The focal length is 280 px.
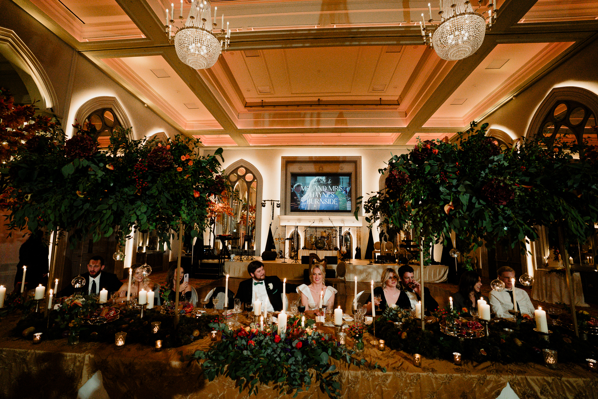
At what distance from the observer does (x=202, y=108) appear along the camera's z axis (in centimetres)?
891

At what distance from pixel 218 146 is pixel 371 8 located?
8.48 metres

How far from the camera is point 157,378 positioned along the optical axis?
157 centimetres

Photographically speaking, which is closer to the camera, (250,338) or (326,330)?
(250,338)

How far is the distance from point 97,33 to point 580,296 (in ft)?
36.9

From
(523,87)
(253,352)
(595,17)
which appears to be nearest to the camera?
(253,352)

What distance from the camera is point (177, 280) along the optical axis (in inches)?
75.1

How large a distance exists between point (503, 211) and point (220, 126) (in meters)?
9.53

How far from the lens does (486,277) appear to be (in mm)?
9609

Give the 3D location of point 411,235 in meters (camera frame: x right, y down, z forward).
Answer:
(4.30, 1.36, 10.68)

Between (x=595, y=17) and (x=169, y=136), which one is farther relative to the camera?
(x=169, y=136)

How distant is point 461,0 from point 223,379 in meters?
4.88

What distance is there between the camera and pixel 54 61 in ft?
17.3

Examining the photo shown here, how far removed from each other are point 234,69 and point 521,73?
22.8 feet

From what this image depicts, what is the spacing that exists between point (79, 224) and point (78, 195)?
264 mm

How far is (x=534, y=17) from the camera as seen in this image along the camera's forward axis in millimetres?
4816

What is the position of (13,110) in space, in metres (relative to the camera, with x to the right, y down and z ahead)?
(-3.25, -1.01, 3.18)

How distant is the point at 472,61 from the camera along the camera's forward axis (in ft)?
18.6

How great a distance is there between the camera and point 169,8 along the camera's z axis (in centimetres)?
496

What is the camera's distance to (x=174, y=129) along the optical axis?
968 centimetres

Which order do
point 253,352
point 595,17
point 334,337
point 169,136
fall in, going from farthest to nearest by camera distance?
1. point 169,136
2. point 595,17
3. point 334,337
4. point 253,352

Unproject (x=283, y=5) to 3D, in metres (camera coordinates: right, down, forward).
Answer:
(-0.27, -3.46, 5.00)
